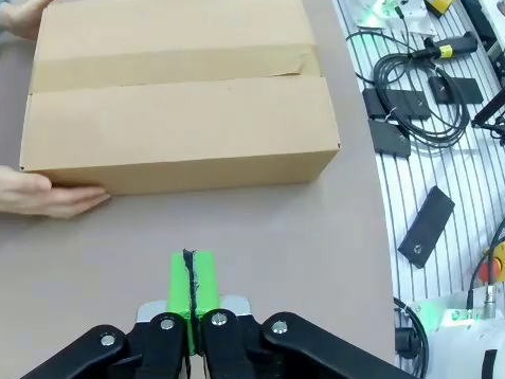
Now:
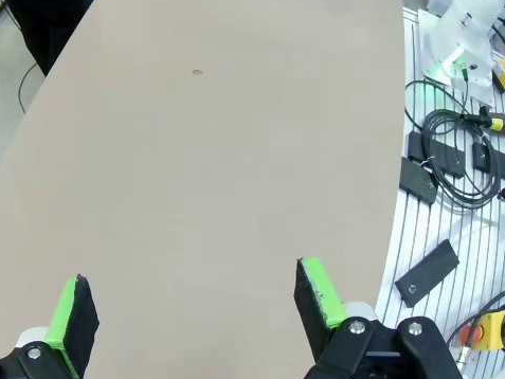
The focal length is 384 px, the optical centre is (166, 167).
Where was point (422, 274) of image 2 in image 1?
[423, 230]
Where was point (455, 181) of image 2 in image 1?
[424, 124]
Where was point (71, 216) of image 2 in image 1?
[41, 309]
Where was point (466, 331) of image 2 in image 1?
[484, 269]
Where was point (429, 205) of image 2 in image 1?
[406, 158]
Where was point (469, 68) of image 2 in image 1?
[401, 4]
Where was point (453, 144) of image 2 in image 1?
[410, 87]
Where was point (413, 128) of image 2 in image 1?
[365, 85]
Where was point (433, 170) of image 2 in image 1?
[399, 121]
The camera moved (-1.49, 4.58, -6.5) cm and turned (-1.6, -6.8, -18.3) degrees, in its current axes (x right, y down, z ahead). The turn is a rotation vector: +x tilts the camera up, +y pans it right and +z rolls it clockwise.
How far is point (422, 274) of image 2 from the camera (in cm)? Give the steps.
In image 1: (423, 230)
Lens distortion: too large to triangulate
Depth by eye ≈ 57.5 cm
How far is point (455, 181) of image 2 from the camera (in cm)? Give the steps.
In image 1: (424, 124)
Lens distortion: too large to triangulate
Depth by eye ≈ 64.5 cm
